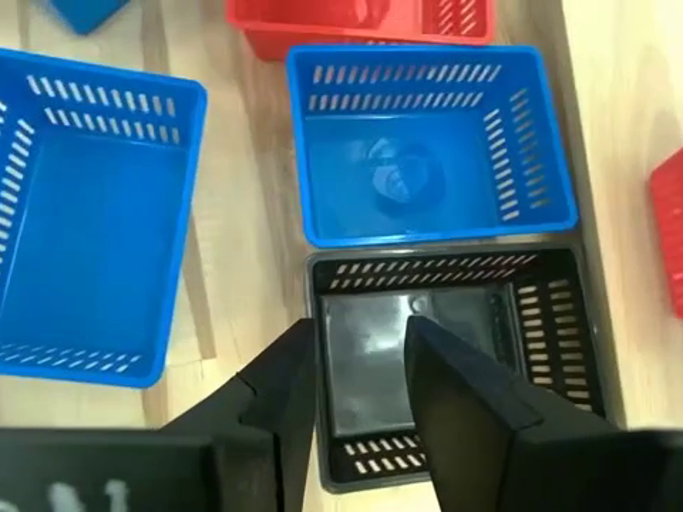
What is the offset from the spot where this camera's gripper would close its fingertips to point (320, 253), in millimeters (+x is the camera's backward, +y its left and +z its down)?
(-128, 15, -20)

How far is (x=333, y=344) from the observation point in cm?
27.7

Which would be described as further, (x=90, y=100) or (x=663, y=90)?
(x=663, y=90)

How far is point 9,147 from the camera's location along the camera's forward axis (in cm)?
24.2

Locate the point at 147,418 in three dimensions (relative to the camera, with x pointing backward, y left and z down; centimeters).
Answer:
(-24.9, 10.8, 9.1)

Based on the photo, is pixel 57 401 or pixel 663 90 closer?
pixel 57 401

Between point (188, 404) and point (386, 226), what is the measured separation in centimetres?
16.0

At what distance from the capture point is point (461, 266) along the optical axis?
0.27 m

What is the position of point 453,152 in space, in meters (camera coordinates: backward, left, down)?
(-0.318, -0.075, -0.070)

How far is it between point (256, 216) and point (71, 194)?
11.0 centimetres

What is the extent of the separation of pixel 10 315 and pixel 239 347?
127 mm

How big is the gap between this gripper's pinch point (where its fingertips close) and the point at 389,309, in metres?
0.18

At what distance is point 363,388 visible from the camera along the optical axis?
274mm

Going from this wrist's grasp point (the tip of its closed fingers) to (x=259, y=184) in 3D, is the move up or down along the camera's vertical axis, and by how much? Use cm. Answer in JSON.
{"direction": "up", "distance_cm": 6.5}

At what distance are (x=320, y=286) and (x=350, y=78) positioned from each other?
127mm

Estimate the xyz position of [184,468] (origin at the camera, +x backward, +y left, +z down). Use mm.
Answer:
(-35, 12, 16)

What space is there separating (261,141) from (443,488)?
0.25 meters

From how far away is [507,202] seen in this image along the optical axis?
30.3cm

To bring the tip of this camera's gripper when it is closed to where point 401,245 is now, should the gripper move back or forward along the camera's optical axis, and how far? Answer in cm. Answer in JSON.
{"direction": "forward", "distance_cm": 13.8}

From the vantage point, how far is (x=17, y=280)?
0.25 m

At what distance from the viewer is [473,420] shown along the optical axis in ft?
0.23

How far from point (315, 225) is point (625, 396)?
0.660ft

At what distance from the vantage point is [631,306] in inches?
10.86

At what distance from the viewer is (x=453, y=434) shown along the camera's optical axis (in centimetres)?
7.7
